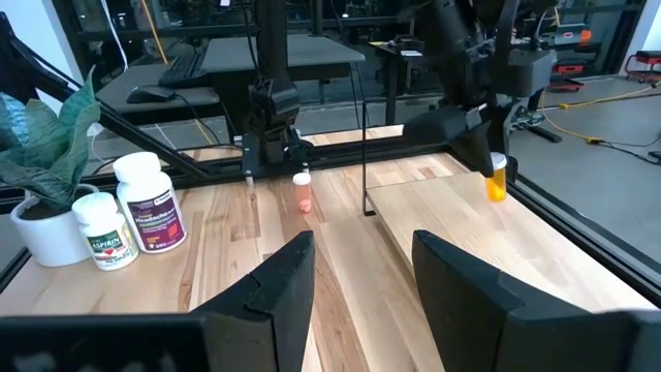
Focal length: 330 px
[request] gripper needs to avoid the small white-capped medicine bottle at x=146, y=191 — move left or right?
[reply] right
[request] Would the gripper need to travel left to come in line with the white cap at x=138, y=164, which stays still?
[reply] yes
